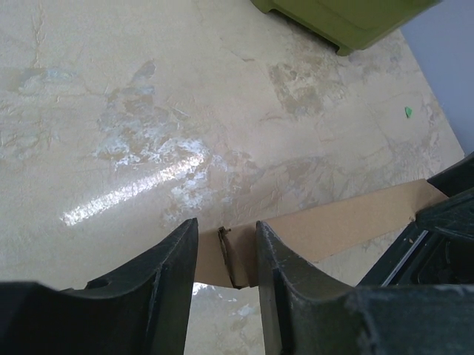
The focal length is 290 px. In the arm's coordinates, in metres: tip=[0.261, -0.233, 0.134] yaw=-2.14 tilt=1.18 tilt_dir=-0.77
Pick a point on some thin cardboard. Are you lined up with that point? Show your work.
Thin cardboard: at (318, 232)
Where the gripper would land if it went straight down: (223, 228)
Offset right in the picture ≈ 0.059 m
Offset up in the picture ≈ -0.001 m
Picture right, in the arm's axes = (cos(yaw), sin(yaw)) = (cos(-2.14), sin(-2.14)) = (-0.539, -0.842)
Picture up, in the arm's axes = (-sin(yaw), cos(yaw)) = (0.842, -0.539)
Move = offset right × picture right + offset up × picture up = 0.059 × (-0.539, -0.842) + (-0.001) × (0.842, -0.539) = (-0.033, -0.049) m
Goal = tip + move = (0.261, -0.233) + (-0.033, -0.049) = (0.228, -0.282) m
Distance to move = √((-0.033)² + (-0.049)²) = 0.059 m
Lined up (within 0.02 m)? 0.059 ≥ 0.02, so no
